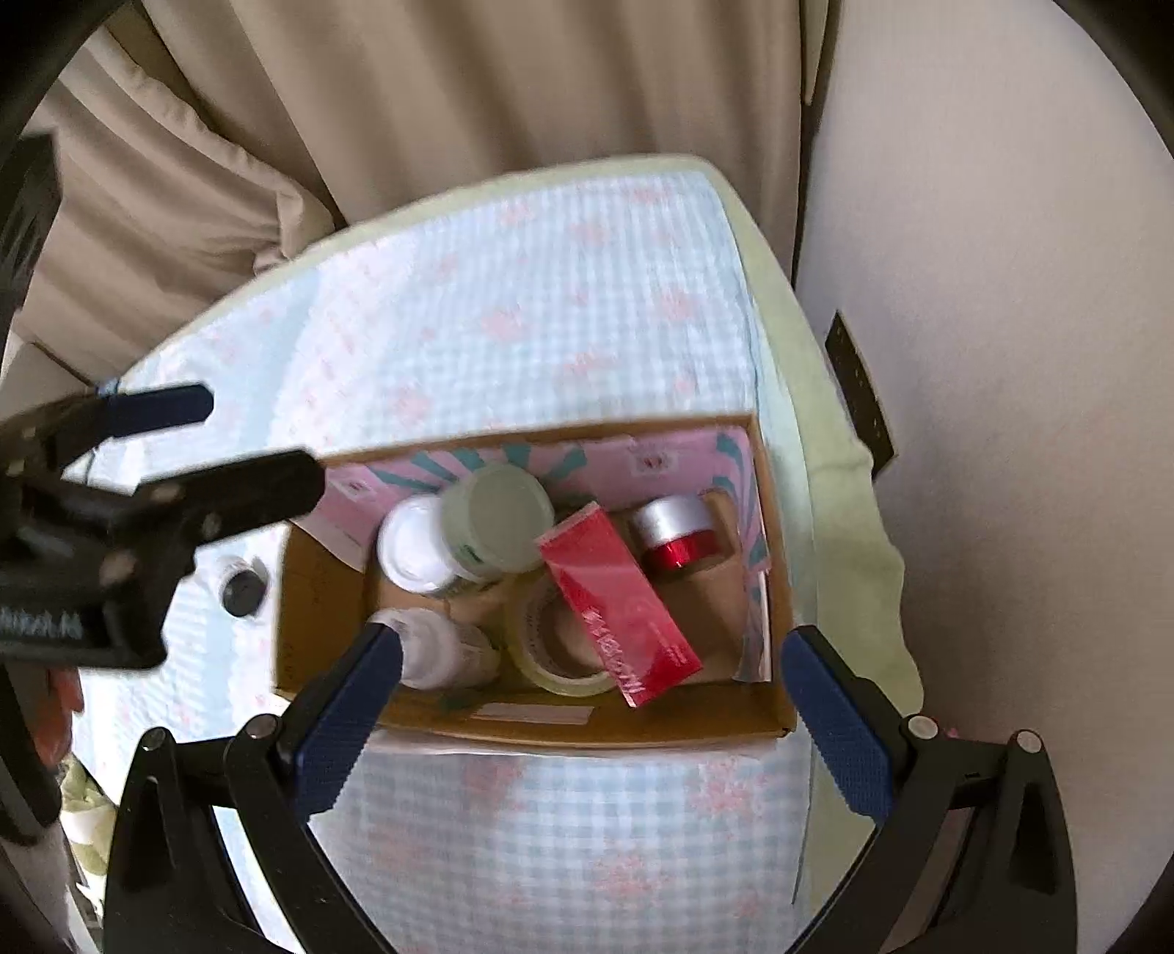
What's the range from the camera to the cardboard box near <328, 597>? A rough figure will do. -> Its depth is about 11 inches.
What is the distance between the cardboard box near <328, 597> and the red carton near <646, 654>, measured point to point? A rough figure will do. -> Somewhere around 9 inches.
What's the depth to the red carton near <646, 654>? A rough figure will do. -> 8 inches, roughly.
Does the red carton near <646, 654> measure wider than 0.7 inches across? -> yes
